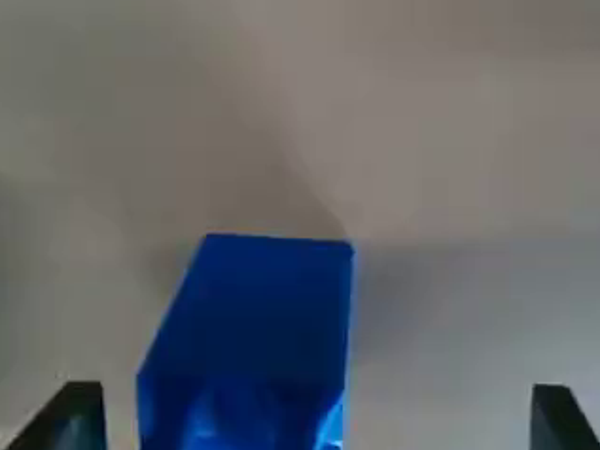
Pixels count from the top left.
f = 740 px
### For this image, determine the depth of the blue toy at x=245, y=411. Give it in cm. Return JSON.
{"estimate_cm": 15.7}

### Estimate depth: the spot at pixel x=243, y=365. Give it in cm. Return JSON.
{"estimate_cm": 16.2}

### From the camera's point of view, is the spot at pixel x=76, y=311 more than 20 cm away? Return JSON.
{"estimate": true}

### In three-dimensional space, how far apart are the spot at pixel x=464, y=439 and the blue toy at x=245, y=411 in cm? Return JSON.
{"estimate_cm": 11.5}

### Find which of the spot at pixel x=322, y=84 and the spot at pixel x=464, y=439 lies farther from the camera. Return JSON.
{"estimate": "spot at pixel x=464, y=439"}

